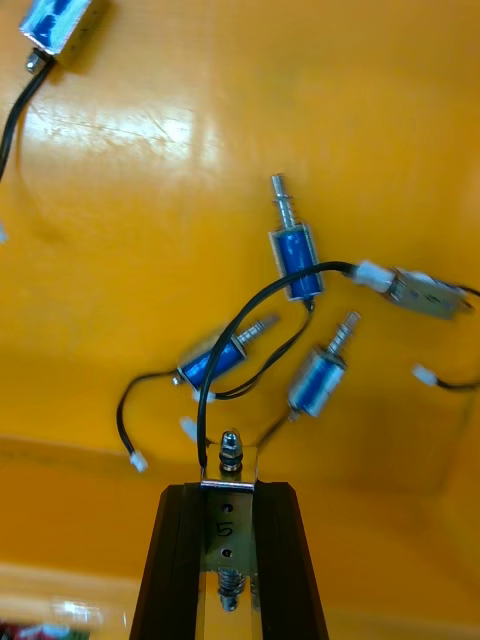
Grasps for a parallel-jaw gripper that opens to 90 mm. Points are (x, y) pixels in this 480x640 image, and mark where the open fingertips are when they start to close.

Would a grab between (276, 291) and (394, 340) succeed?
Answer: No

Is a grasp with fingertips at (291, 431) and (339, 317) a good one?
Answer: Yes

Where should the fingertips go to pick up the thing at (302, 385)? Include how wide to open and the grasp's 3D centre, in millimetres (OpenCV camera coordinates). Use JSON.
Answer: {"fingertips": [[279, 360], [346, 392]], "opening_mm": 37, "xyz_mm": [40, 32, 190]}

